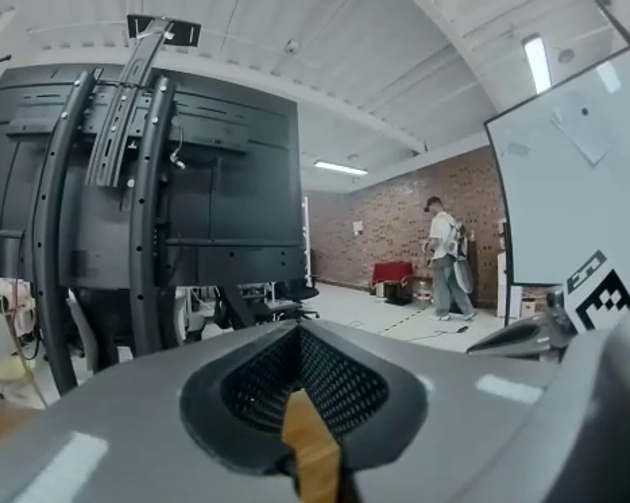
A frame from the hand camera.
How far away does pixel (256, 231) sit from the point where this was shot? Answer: 20.8 in
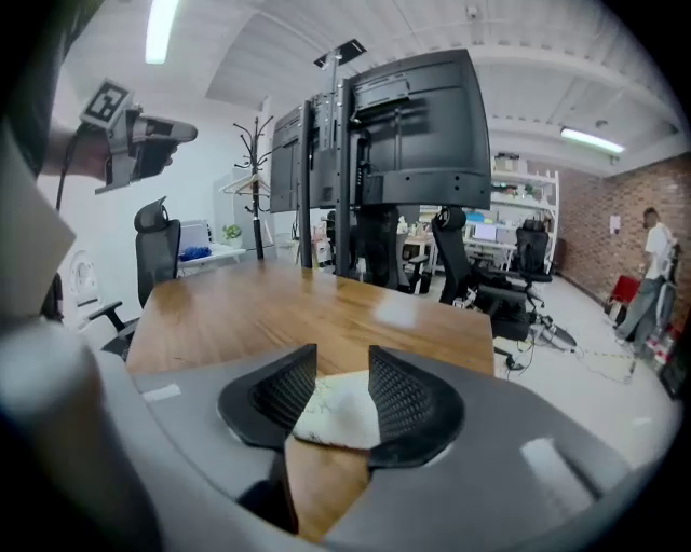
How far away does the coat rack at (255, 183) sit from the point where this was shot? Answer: 35.5 in
